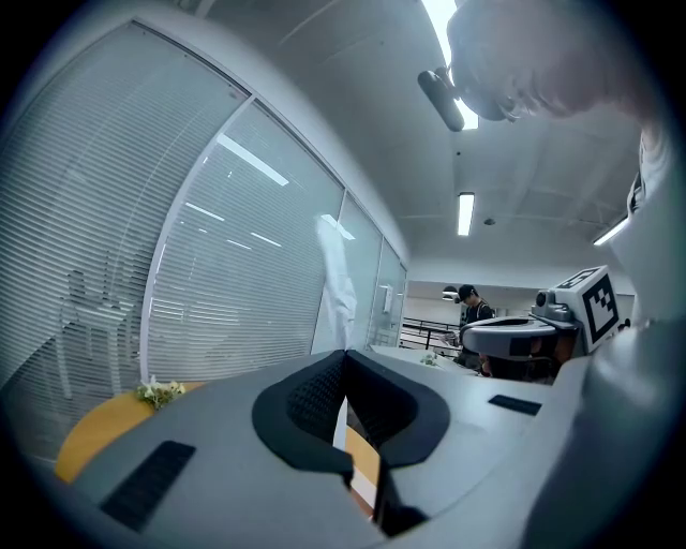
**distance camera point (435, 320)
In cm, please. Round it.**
roughly 588 centimeters

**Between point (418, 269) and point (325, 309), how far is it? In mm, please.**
roughly 3879 millimeters

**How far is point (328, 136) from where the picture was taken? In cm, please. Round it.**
roughly 136 centimeters

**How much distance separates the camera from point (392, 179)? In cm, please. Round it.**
roughly 293 centimeters

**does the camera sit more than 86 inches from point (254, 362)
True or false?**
false

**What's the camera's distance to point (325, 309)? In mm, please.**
roughly 1447 millimeters

